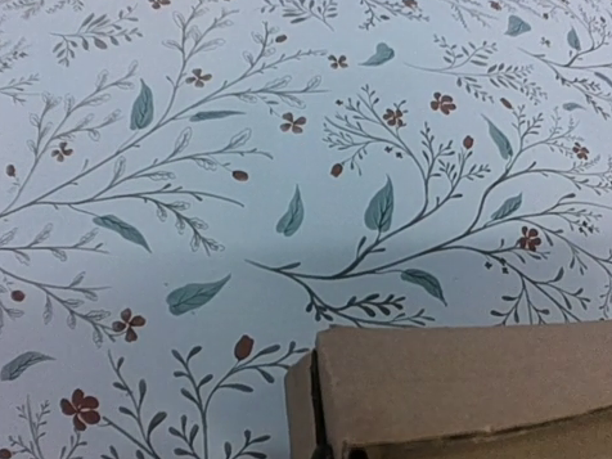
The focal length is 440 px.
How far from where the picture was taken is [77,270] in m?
0.19

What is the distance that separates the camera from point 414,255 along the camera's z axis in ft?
0.70

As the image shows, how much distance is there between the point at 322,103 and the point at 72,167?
0.14 meters

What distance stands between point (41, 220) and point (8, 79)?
11.0 cm

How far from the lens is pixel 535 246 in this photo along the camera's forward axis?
0.731 ft

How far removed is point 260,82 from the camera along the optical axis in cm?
24.0

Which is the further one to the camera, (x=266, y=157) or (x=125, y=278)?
(x=266, y=157)

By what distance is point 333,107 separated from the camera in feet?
0.78

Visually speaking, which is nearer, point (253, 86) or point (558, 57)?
point (253, 86)

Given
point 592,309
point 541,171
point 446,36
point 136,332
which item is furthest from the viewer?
point 446,36

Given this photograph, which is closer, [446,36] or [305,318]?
[305,318]

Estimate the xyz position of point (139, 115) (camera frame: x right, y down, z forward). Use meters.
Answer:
(-0.092, -0.063, 0.225)

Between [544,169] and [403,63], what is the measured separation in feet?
0.36

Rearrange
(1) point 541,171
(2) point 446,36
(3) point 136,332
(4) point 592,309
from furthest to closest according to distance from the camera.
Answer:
1. (2) point 446,36
2. (1) point 541,171
3. (4) point 592,309
4. (3) point 136,332

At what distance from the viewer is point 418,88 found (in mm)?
252

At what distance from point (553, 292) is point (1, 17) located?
41.0cm

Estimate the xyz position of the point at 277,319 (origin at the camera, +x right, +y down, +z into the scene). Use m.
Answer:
(-0.013, 0.041, 0.195)

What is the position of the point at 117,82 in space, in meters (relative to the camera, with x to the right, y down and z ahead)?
(-0.111, -0.085, 0.231)

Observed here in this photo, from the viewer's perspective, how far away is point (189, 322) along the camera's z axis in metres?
0.19

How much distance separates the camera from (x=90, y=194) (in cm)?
20.6

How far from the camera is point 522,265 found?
0.22 metres

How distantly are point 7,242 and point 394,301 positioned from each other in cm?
20.0

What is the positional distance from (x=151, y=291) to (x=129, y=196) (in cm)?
5.0
